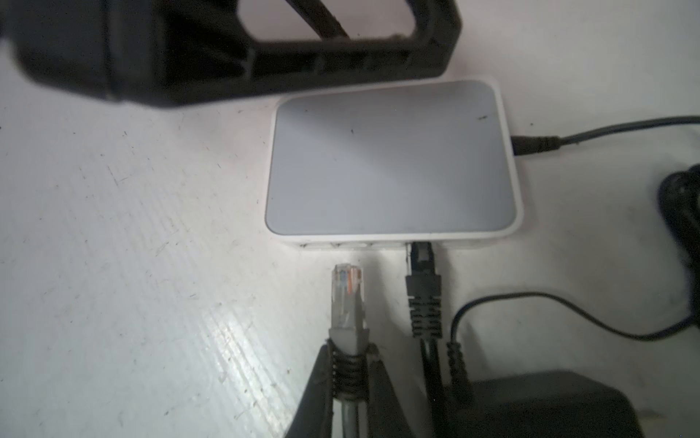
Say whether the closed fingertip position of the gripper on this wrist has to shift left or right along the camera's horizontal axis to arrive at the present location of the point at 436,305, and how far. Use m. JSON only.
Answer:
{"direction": "right", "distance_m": 0.034}

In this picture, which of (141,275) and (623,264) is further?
(141,275)

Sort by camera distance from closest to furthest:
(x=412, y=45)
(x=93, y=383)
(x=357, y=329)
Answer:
(x=412, y=45) → (x=357, y=329) → (x=93, y=383)

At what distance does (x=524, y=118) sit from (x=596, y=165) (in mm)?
36

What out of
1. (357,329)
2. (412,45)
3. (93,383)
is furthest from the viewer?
(93,383)

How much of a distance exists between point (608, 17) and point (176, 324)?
272mm

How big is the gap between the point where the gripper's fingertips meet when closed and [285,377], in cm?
3.3

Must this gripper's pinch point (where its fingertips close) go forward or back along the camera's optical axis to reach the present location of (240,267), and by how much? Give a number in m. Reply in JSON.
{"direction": "forward", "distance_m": 0.028}

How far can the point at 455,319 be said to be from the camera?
0.092 meters

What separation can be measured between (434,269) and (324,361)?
0.168 ft

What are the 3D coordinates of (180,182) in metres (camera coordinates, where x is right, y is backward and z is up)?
(-0.098, -0.142, 0.018)

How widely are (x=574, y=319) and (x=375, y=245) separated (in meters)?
0.083

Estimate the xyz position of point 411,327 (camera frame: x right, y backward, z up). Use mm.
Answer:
(27, -105, -45)

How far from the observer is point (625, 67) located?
0.408 ft

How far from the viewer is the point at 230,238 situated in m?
0.128

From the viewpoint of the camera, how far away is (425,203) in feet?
0.316

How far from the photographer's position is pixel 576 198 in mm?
110

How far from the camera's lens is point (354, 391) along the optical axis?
0.083 meters

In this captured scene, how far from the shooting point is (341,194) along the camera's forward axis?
0.102 metres

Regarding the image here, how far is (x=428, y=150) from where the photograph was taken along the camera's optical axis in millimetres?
102

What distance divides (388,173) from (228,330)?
99mm

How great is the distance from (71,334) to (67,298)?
19mm

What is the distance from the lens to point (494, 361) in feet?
0.319

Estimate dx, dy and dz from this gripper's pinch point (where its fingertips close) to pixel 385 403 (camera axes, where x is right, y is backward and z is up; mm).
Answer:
(11, 29, 4)

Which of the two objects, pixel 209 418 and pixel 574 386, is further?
pixel 209 418

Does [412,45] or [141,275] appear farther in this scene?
[141,275]

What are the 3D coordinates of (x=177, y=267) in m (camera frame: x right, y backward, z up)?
(-0.089, -0.128, -0.026)
